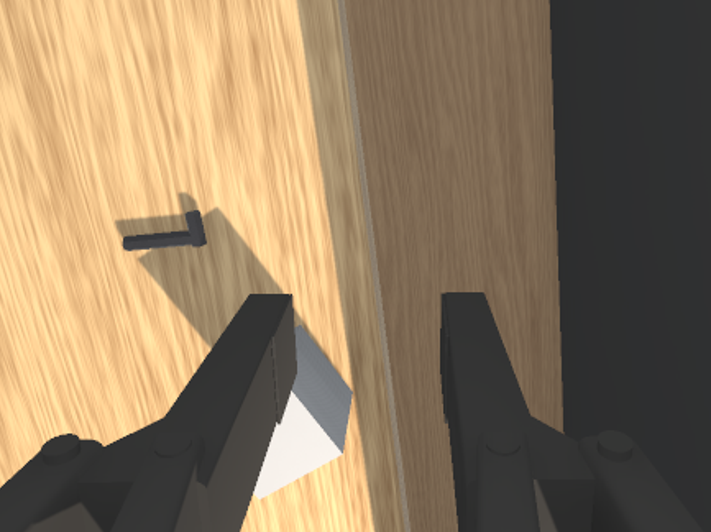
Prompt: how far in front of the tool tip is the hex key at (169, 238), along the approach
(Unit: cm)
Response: 13.6

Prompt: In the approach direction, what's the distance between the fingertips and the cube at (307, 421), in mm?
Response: 99

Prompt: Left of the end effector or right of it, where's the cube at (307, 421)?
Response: left

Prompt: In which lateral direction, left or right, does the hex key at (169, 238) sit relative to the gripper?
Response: left

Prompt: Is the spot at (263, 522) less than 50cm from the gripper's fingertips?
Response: yes

